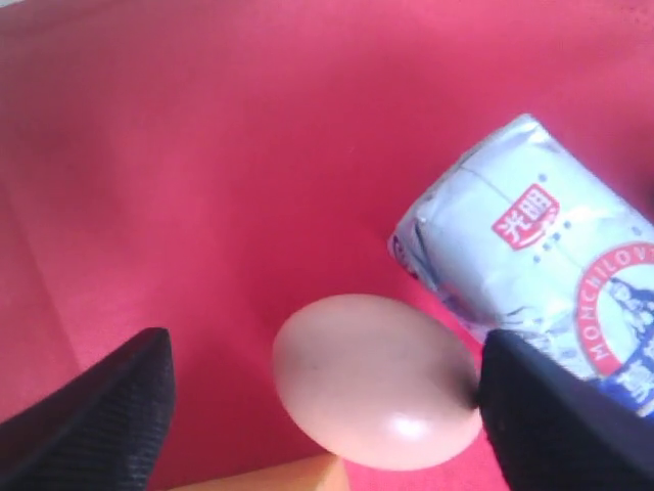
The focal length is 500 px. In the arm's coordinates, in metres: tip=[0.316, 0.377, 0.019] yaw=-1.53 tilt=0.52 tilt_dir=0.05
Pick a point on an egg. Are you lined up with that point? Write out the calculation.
Egg: pixel (373, 393)
Going straight down, the gripper lands at: (330, 364)
Offset right in the picture ≈ 0.011 m
Offset up in the picture ≈ -0.006 m
Picture right, in the arm's axes = (cos(yaw), sin(yaw)) = (cos(-1.53), sin(-1.53)) = (0.041, -0.999)
Picture up, in the arm's axes = (-sin(yaw), cos(yaw)) = (0.999, 0.041)
Move = offset right * picture right + offset up * picture up = 0.011 * (0.041, -0.999) + (-0.006) * (0.999, 0.041) = (-0.006, -0.011) m
New position = tip + move = (0.316, 0.377) + (-0.006, -0.011) = (0.310, 0.366) m
Distance to move = sqrt((-0.006)^2 + (-0.011)^2) = 0.013 m
Lined up (within 0.02 m)? 0.013 < 0.02, so yes
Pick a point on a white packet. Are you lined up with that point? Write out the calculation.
White packet: pixel (531, 266)
Going straight down, the gripper lands at: (330, 364)
Offset right in the picture ≈ 0.048 m
Offset up in the picture ≈ 0.025 m
Picture right, in the arm's axes = (cos(yaw), sin(yaw)) = (cos(-1.53), sin(-1.53)) = (0.041, -0.999)
Picture up, in the arm's axes = (-sin(yaw), cos(yaw)) = (0.999, 0.041)
Move = offset right * picture right + offset up * picture up = 0.048 * (0.041, -0.999) + 0.025 * (0.999, 0.041) = (0.027, -0.047) m
New position = tip + move = (0.316, 0.377) + (0.027, -0.047) = (0.343, 0.330) m
Distance to move = sqrt(0.027^2 + (-0.047)^2) = 0.054 m
Lined up (within 0.02 m)? 0.054 >= 0.02, so no
